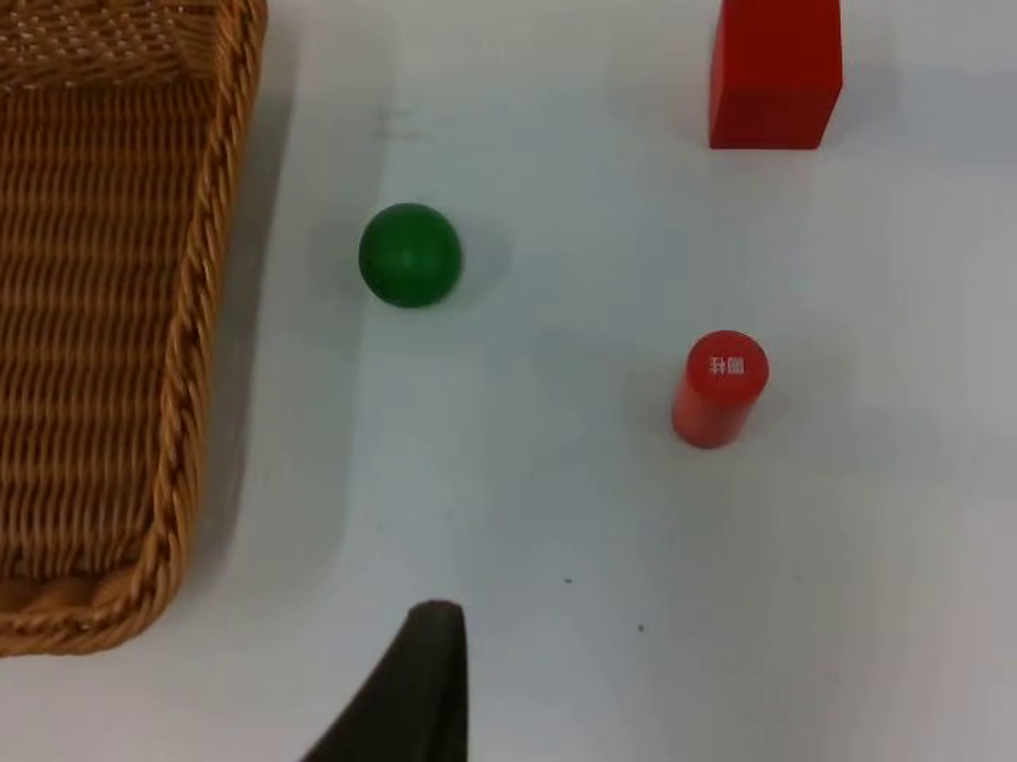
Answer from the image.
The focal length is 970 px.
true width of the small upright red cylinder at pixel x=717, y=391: 27 mm
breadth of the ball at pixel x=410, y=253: 44 mm
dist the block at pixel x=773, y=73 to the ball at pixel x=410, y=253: 163 mm
